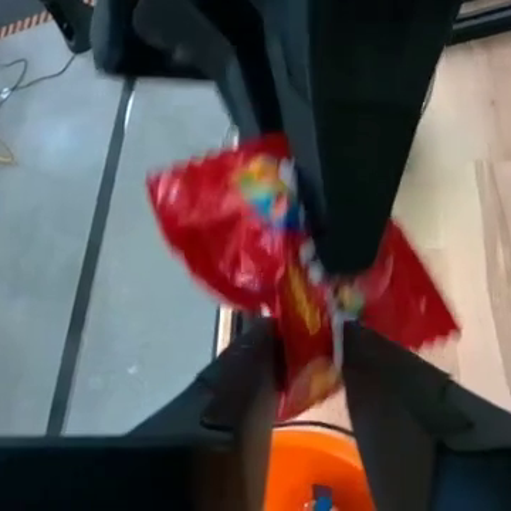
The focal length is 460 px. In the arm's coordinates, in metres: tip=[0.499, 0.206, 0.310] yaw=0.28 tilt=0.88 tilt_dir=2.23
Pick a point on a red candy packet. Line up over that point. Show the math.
Red candy packet: pixel (227, 210)
Where the gripper would land: (310, 340)
Offset right in the image ≈ -0.006 m
Offset up in the image ≈ 0.020 m
Image right, in the arm's axes = (cos(yaw), sin(yaw)) = (cos(0.28), sin(0.28)) = (0.961, 0.276)
Image up, in the arm's axes = (-sin(yaw), cos(yaw)) = (-0.276, 0.961)
Move = offset right * image right + offset up * image up = -0.006 * (0.961, 0.276) + 0.020 * (-0.276, 0.961) = (-0.011, 0.018) m
New position = tip + move = (0.499, 0.206) + (-0.011, 0.018) = (0.488, 0.224) m
Distance to move = sqrt((-0.011)^2 + 0.018^2) = 0.021 m
Lined up before the move (within 0.02 m)? 0.021 >= 0.02, so no
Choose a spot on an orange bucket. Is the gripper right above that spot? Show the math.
Orange bucket: pixel (300, 462)
Where the gripper would land: (310, 340)
Offset right in the image ≈ -0.087 m
Offset up in the image ≈ -0.019 m
Image right, in the arm's axes = (cos(yaw), sin(yaw)) = (cos(0.28), sin(0.28)) = (0.961, 0.276)
Image up, in the arm's axes = (-sin(yaw), cos(yaw)) = (-0.276, 0.961)
Move = offset right * image right + offset up * image up = -0.087 * (0.961, 0.276) + (-0.019) * (-0.276, 0.961) = (-0.078, -0.042) m
New position = tip + move = (0.499, 0.206) + (-0.078, -0.042) = (0.421, 0.164) m
Distance to move = sqrt((-0.078)^2 + (-0.042)^2) = 0.089 m
Lined up (within 0.02 m)? 0.089 >= 0.02, so no
